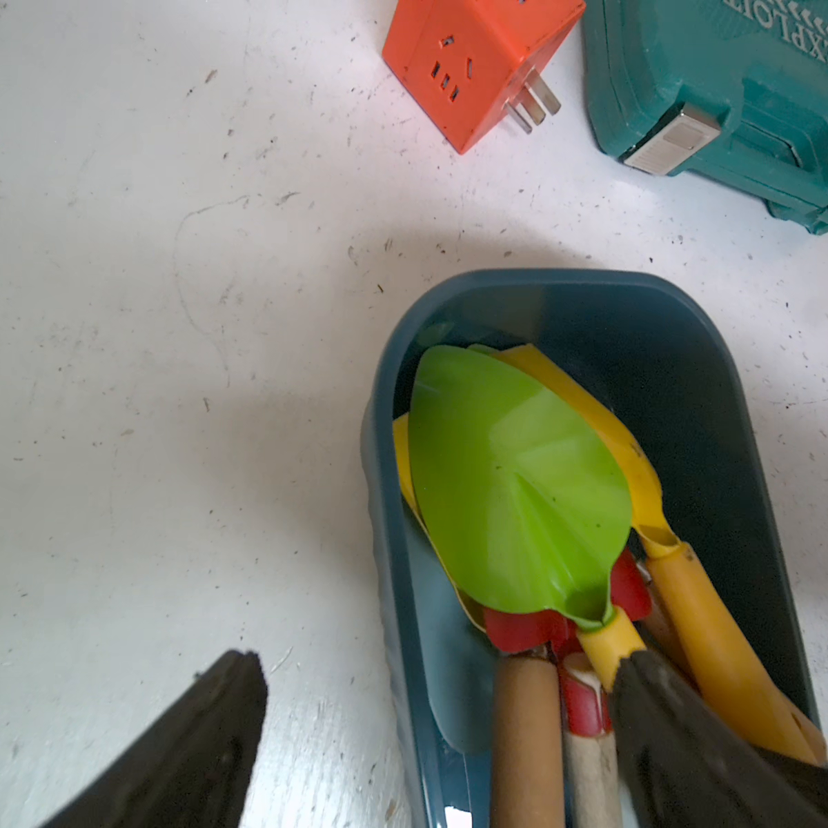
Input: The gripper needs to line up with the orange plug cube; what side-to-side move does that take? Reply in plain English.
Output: Just about 0.012 metres right.
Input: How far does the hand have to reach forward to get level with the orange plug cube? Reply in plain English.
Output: Approximately 0.180 metres.
